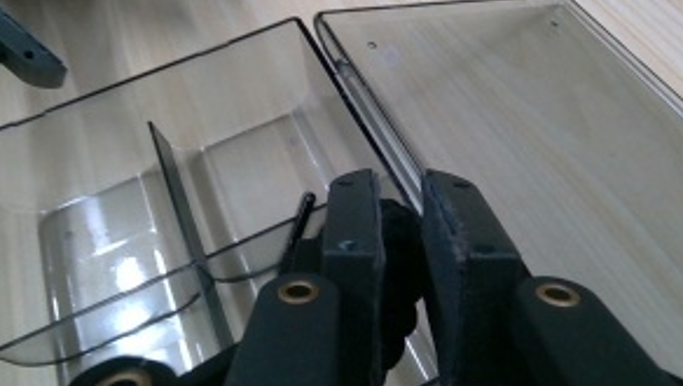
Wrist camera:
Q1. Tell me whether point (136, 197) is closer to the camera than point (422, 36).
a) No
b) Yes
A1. b

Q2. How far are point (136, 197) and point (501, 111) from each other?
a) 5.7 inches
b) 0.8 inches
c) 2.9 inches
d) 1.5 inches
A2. a

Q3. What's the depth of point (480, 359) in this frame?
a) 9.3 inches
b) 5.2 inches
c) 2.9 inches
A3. c

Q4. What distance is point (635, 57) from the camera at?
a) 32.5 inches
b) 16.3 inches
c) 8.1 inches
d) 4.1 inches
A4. c

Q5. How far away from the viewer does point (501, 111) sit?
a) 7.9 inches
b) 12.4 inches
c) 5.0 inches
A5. a

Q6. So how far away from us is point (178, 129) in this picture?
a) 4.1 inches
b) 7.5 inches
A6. b

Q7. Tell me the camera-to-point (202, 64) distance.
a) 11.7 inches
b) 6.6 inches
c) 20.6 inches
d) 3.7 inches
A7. b

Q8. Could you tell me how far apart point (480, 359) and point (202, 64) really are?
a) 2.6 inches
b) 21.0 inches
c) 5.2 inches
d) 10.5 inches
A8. c

